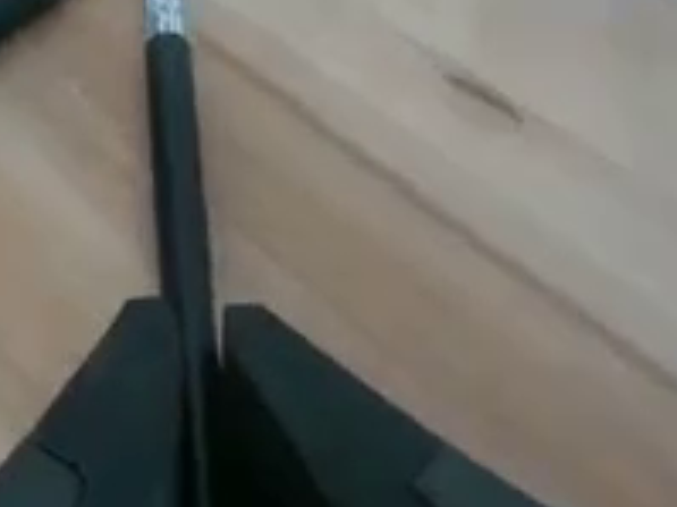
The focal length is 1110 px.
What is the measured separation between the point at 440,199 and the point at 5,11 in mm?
62

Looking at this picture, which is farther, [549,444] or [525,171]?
[525,171]

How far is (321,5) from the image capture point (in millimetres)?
165

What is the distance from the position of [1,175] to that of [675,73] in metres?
0.100

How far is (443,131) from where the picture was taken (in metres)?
0.151

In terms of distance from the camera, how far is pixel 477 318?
13.0cm

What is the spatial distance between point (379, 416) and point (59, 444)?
0.023 m

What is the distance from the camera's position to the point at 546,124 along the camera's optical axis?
6.17 inches

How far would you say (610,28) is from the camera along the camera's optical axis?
0.580 feet

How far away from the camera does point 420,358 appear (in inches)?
4.89

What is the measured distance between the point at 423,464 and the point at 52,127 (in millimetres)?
76

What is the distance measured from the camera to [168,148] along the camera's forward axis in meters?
0.131

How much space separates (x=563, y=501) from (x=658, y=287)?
0.114 ft

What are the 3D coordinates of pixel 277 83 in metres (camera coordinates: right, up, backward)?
(-0.008, 0.023, -0.150)

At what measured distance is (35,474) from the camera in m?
0.069

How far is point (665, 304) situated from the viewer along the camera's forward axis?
0.455 feet

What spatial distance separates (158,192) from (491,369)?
4.1 cm

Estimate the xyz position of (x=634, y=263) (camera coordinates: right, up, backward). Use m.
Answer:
(0.034, -0.001, -0.142)

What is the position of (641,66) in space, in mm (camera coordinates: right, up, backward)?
(43, 28, -171)

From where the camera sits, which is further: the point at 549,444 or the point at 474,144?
the point at 474,144
